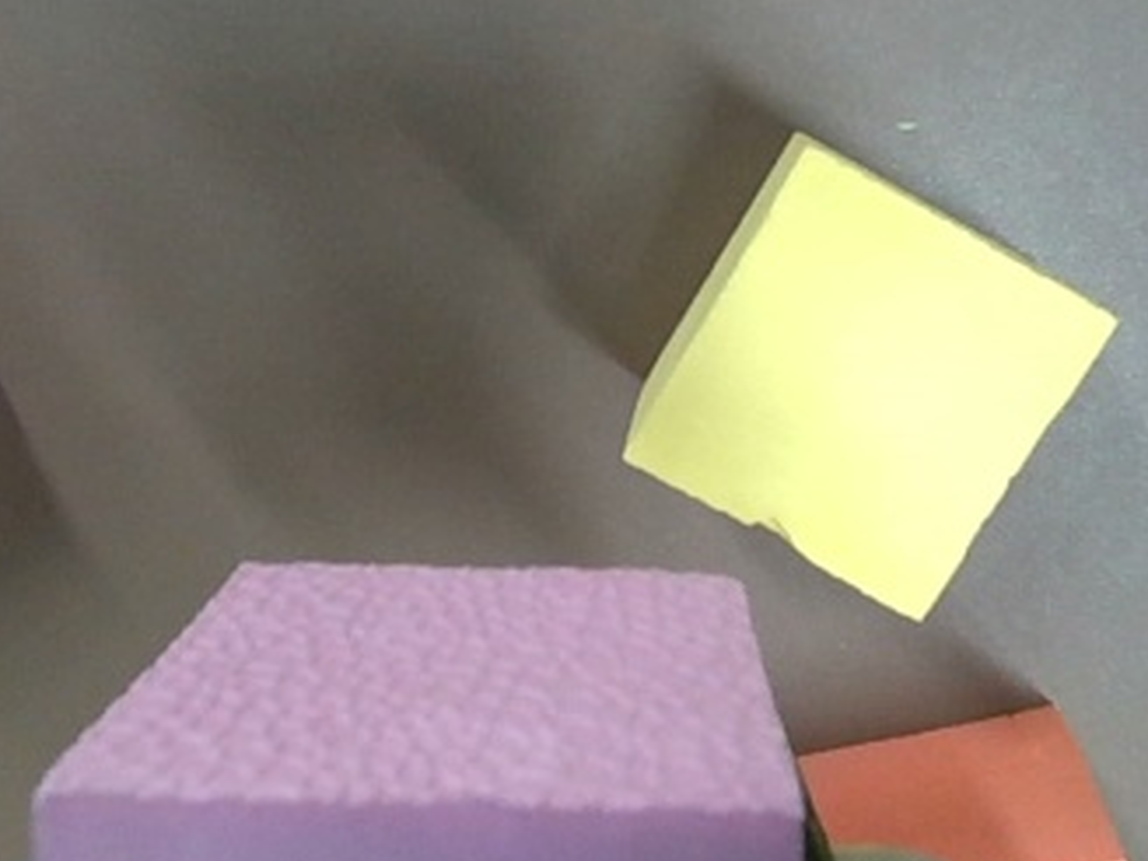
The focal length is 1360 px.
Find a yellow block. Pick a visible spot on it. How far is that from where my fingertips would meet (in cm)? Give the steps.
Where the fingertips would meet: pixel (478, 764), depth ~ 16.4 cm
Yellow block: pixel (866, 369), depth ~ 22.5 cm
Forward = object depth - fingertip depth = 22.5 - 16.4 = 6.1 cm
Right of the fingertips ~ 6.0 cm
Down from the fingertips ~ -4.4 cm
Straight-line distance = sqrt(forward**2 + right**2 + down**2) = sqrt(6.1**2 + 6.0**2 + (-4.4)**2) = 9.6 cm
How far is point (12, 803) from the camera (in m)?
0.320
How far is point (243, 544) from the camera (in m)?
0.305
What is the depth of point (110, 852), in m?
0.109
